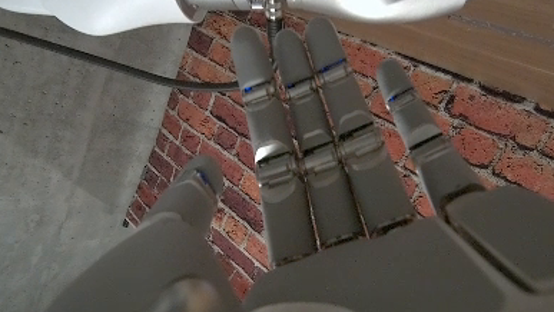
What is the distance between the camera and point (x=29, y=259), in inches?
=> 43.1 in
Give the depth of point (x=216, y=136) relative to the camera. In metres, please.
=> 0.992 m
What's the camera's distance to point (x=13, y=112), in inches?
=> 35.3 in
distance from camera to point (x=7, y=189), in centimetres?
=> 96.5 cm
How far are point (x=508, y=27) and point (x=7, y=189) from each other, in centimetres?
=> 123.1 cm
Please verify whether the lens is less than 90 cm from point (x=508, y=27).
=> Yes
